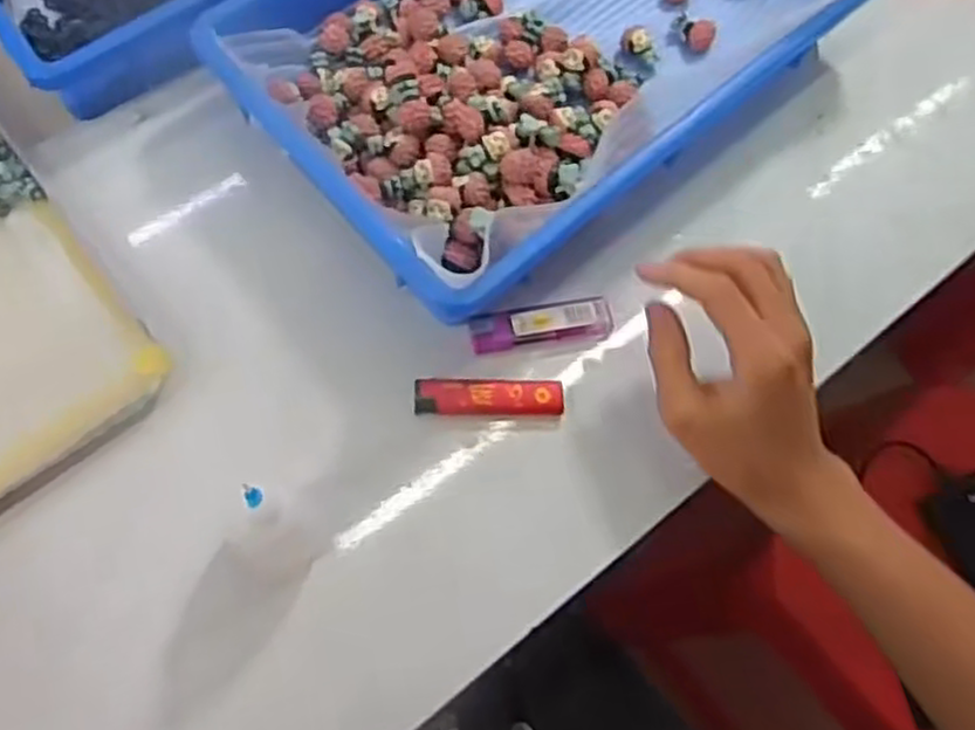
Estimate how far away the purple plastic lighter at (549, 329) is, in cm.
46.7
